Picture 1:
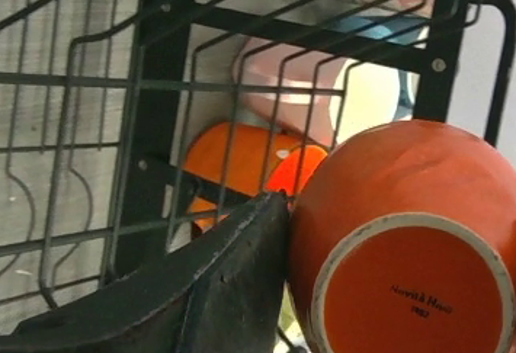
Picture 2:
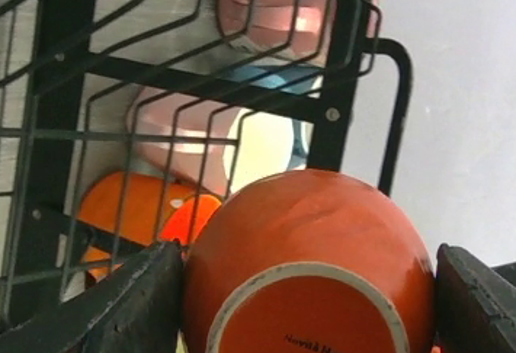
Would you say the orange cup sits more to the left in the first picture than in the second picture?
no

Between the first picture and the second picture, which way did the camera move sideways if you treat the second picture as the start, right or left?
left

